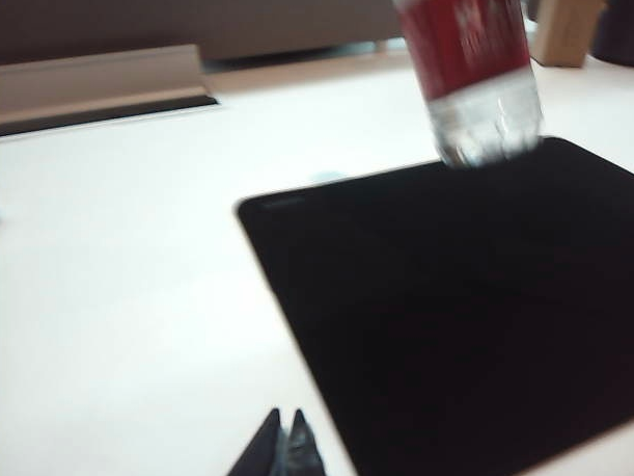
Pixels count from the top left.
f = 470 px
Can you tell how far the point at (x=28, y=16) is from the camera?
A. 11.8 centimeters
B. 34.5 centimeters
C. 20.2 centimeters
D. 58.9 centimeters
D
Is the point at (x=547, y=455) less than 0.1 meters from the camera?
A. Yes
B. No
B
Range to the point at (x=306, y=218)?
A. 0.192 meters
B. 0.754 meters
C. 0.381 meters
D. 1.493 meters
C
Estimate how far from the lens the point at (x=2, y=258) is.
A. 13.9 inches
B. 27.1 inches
A
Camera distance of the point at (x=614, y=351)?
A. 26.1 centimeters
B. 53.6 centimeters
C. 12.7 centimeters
A
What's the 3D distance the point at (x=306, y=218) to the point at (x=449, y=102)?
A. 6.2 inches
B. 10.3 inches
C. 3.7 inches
A
